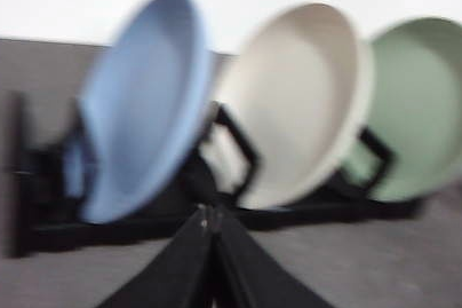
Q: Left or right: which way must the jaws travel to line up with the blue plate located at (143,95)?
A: Left
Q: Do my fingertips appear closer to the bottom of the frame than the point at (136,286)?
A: No
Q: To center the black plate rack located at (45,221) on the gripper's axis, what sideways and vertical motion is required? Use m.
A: Left: 0.127 m, down: 0.139 m
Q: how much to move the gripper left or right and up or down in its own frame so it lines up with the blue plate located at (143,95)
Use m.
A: Left: 0.059 m, down: 0.065 m
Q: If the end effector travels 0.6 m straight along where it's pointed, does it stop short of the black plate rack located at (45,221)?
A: No
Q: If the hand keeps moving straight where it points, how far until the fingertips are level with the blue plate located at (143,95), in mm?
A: 314 mm
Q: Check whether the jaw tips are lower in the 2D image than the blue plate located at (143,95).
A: Yes
